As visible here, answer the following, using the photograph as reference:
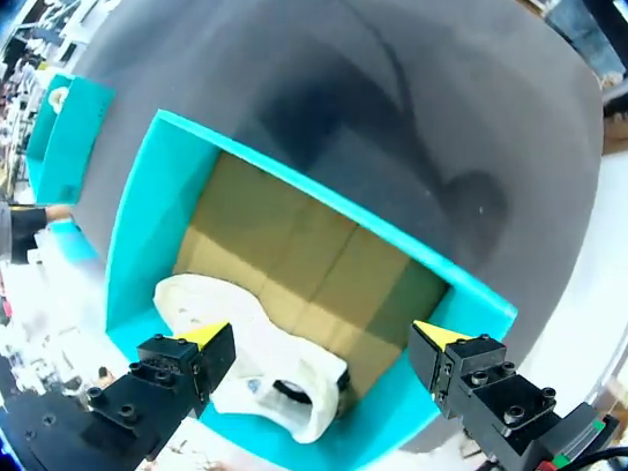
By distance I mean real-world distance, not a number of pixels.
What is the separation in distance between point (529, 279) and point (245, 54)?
22.20 inches

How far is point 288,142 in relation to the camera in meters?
0.301

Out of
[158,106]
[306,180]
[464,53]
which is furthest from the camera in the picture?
[158,106]

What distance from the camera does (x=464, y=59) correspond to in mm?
245

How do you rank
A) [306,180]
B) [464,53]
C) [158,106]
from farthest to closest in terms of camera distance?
[158,106]
[464,53]
[306,180]

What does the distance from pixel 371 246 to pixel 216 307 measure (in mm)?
202

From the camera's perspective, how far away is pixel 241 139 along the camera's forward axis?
1.023ft

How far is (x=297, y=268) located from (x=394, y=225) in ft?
0.432

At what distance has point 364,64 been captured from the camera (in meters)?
0.275

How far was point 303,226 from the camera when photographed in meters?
0.300

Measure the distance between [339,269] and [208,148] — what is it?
0.752 ft

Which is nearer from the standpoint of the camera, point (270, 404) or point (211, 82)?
point (270, 404)

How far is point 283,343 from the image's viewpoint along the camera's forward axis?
0.281 metres

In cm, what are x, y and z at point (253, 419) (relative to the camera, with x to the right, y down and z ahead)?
(-8.2, 24.1, 24.7)

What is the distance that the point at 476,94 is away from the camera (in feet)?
0.819

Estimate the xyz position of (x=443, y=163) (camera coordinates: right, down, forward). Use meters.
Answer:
(0.164, -0.092, 0.270)

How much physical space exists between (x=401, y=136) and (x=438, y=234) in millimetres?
132

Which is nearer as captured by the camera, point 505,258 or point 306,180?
point 306,180

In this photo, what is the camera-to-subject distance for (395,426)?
0.192 meters

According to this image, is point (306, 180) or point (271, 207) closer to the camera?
point (306, 180)

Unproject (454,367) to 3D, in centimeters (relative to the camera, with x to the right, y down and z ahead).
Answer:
(4.6, 4.4, 6.2)

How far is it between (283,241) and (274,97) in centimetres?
20.1

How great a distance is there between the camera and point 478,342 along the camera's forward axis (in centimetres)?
6.8
